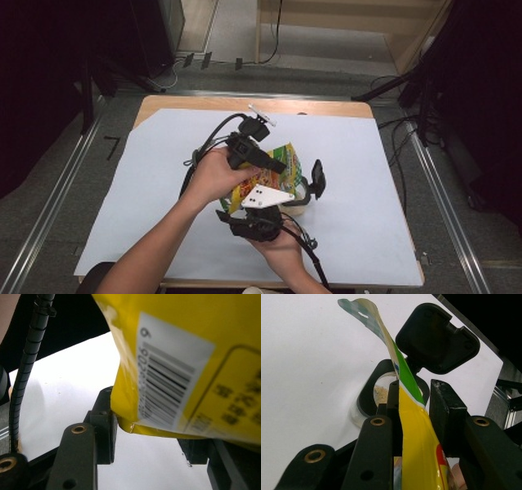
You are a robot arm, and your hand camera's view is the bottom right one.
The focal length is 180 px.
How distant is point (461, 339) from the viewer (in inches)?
6.28

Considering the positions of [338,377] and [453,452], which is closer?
[453,452]

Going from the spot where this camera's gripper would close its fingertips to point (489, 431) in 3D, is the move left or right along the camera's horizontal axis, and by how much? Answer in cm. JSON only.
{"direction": "right", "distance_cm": 2.2}

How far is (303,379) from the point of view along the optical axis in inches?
9.76

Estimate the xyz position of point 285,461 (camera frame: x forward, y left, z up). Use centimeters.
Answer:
(21.4, 12.6, -8.3)

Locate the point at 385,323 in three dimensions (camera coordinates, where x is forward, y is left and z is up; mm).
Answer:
(326, 11, 127)

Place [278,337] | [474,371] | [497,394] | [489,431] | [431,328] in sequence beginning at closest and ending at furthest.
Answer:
[489,431] < [431,328] < [278,337] < [474,371] < [497,394]

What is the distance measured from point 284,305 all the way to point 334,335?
0.081m

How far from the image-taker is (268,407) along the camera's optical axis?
0.737 ft

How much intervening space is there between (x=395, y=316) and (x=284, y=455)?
289 millimetres

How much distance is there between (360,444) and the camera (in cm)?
6.3

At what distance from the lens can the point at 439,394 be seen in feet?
0.291

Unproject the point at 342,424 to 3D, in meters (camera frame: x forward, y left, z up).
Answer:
(0.249, 0.068, -0.045)

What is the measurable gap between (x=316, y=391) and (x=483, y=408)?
1.029ft

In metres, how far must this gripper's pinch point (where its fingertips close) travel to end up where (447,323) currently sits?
0.088

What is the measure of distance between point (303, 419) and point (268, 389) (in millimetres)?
57

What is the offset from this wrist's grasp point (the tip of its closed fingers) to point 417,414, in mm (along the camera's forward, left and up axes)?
(-28, 4, -4)

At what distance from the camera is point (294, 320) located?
267 millimetres

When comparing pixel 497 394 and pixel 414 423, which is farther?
pixel 497 394

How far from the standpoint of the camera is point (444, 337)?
0.546 ft

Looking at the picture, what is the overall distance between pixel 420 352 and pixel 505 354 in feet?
4.157

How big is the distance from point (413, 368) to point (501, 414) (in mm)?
1357

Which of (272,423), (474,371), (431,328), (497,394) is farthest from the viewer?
(497,394)

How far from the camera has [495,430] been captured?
0.066 m

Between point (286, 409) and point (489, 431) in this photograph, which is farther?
point (286, 409)

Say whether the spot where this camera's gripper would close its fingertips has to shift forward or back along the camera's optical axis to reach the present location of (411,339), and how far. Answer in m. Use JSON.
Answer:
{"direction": "forward", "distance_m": 0.072}

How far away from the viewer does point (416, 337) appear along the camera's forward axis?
0.180 metres
